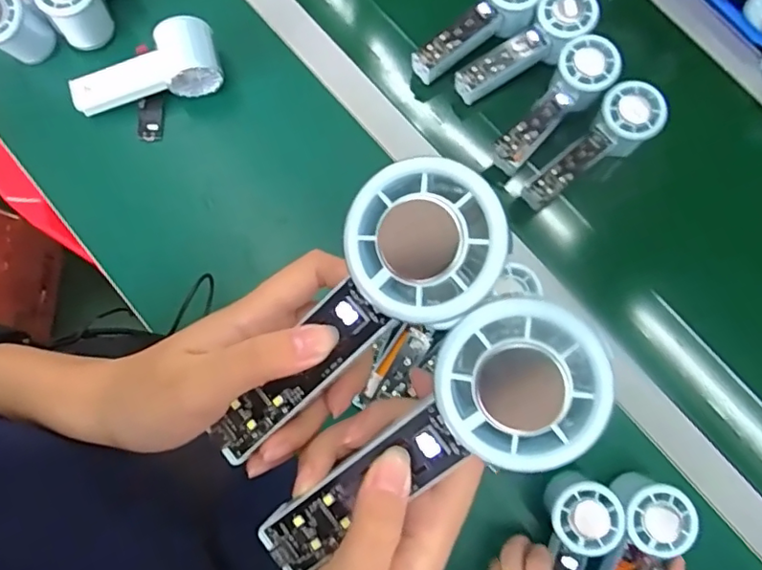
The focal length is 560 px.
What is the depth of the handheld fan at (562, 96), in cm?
56.3
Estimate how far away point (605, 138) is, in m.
0.528
